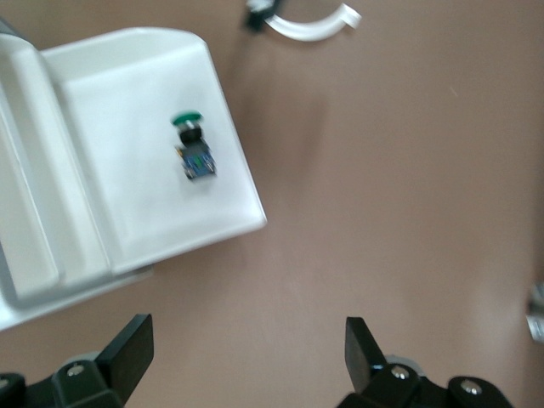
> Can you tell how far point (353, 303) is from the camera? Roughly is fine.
19 inches.
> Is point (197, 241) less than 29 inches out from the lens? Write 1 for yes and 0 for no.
1
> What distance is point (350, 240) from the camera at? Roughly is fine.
19 inches.
